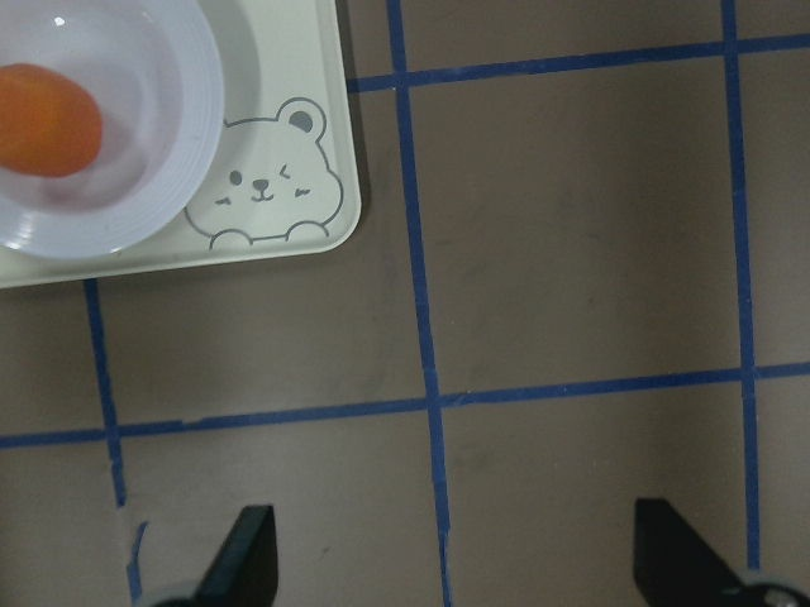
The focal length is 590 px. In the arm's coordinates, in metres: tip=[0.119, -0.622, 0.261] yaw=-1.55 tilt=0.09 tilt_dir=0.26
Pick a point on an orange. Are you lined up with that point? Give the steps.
Orange: pixel (48, 114)
Spot straight below the gripper: (433, 371)
Offset right in the picture ≈ -0.237 m
Offset up in the picture ≈ 0.177 m
Picture right, in the arm's axes = (cos(yaw), sin(yaw)) = (cos(-1.55), sin(-1.55)) = (0.021, -1.000)
Picture up, in the arm's axes = (-sin(yaw), cos(yaw)) = (1.000, 0.021)
Move = offset right × picture right + offset up × picture up = -0.237 × (0.021, -1.000) + 0.177 × (1.000, 0.021) = (0.172, 0.241) m
New position = tip + move = (0.119, -0.622) + (0.172, 0.241) = (0.291, -0.381) m
Distance to move = √(0.172² + 0.241²) = 0.296 m
Lined up (within 0.02 m)? 0.296 ≥ 0.02, so no
